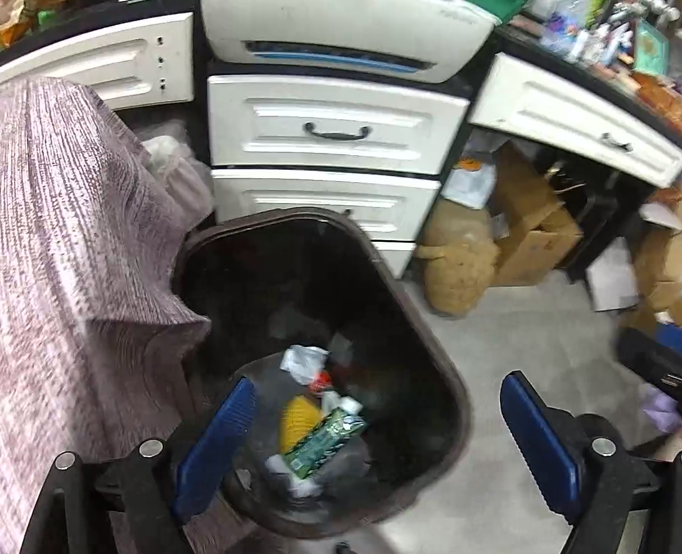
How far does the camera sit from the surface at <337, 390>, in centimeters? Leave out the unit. 54.0
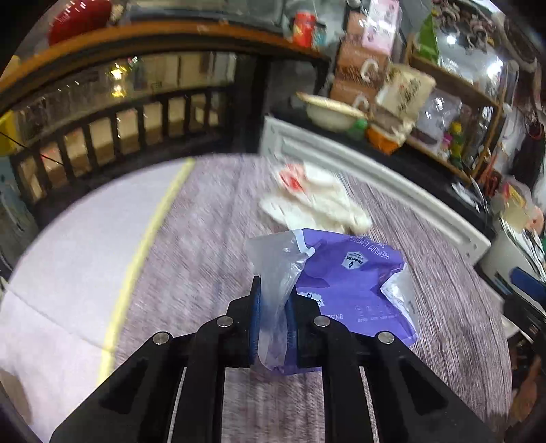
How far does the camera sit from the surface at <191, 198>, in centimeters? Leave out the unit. 27.6
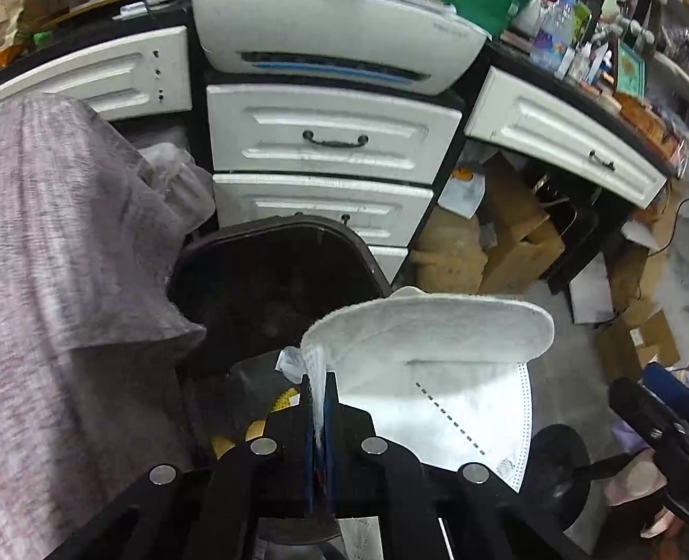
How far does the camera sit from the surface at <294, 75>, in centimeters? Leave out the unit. 42.8
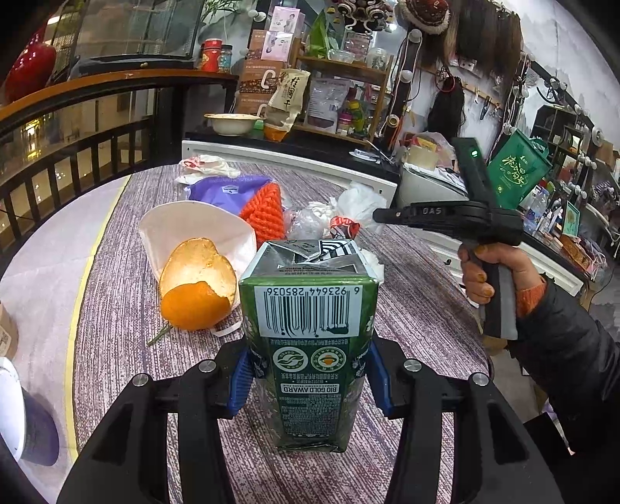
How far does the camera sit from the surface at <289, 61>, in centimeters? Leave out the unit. 65.8
